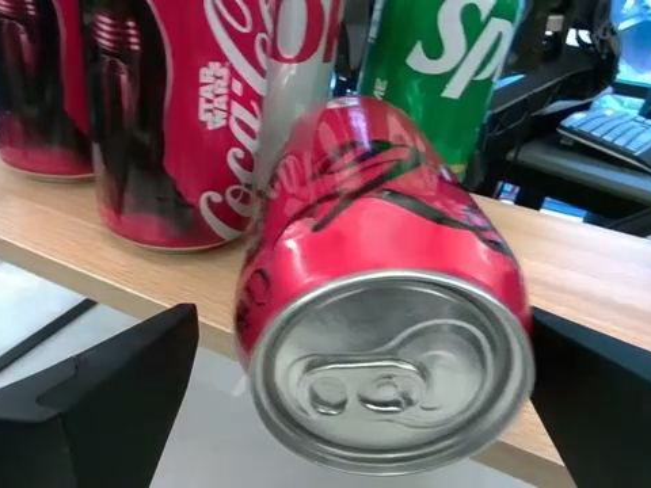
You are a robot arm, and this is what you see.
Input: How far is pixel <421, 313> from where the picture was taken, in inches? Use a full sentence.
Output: The depth of pixel <421, 313> is 3.0 in.
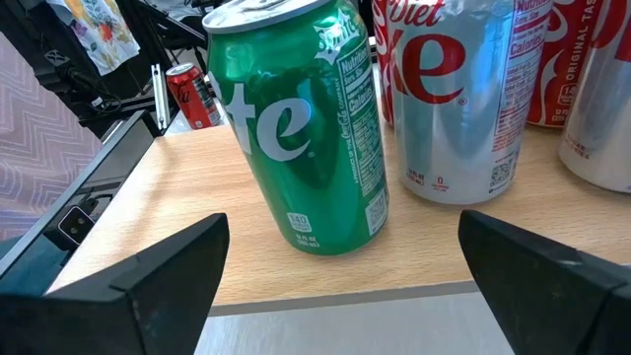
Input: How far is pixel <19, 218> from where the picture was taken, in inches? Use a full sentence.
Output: The depth of pixel <19, 218> is 72.3 in.
